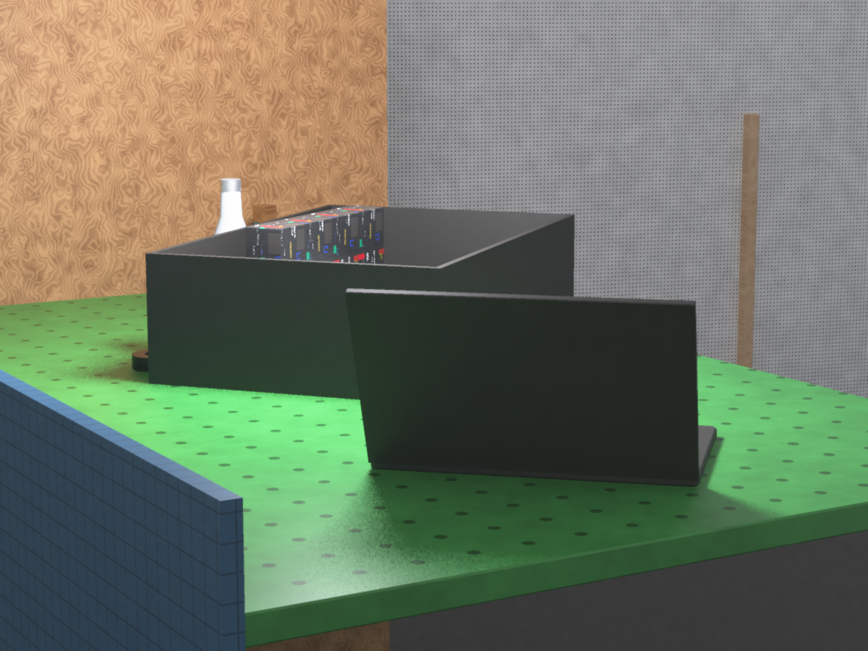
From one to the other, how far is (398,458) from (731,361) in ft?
11.712

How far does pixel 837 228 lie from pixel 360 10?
8.287 ft

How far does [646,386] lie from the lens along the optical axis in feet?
6.250

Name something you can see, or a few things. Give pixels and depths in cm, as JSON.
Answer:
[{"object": "cube", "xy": [264, 213], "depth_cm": 319.6}]

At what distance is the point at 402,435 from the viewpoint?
2003mm

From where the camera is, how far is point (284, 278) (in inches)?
94.04

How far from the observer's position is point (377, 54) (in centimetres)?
337.5

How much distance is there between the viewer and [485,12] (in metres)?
5.110

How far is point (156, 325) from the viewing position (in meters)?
2.461

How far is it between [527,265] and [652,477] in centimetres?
73.7

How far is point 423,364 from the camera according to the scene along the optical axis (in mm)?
1947

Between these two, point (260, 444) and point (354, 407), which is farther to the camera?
point (354, 407)

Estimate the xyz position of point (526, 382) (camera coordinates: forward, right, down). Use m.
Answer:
(1.932, 0.093, 0.057)

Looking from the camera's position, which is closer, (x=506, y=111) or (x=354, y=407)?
(x=354, y=407)

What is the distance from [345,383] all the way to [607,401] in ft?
1.772

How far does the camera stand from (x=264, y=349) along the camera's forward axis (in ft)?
7.920

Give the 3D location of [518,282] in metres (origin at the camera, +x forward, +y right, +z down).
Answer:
(2.624, 0.116, -0.059)

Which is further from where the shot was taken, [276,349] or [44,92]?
[44,92]
